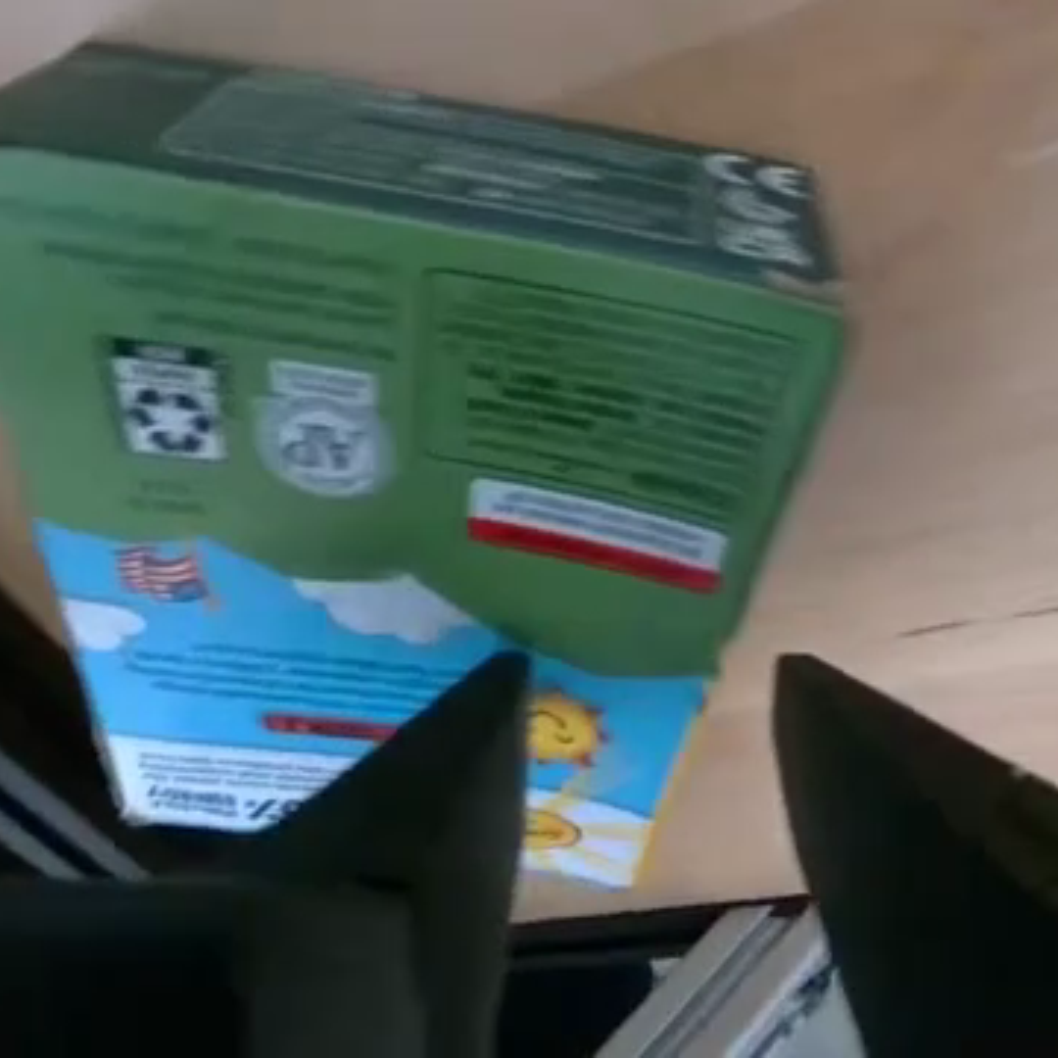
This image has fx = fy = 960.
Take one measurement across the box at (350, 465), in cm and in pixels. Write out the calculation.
Actual size ≈ 6.6 cm
Opposite edges: (5, 417), (770, 524)
Size in the image = √((770 - 5)² + (524 - 417)²) = 772 px
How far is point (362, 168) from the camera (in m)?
0.071
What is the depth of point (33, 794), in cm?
15.1
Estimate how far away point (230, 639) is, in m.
0.098
